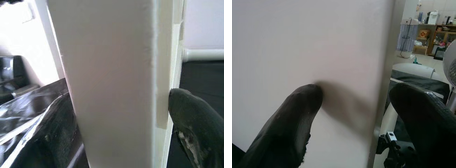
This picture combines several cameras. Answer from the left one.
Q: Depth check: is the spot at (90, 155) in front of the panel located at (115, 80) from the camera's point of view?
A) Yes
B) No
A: B)
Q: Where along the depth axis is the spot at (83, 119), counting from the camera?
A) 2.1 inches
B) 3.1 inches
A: B)
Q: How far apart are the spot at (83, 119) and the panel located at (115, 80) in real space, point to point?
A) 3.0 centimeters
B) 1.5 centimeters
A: A)
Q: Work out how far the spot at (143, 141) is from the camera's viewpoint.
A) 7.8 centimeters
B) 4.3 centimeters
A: A)
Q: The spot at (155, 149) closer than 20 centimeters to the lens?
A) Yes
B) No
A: A)
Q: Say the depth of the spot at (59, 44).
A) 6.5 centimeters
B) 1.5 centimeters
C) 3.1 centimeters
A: A)
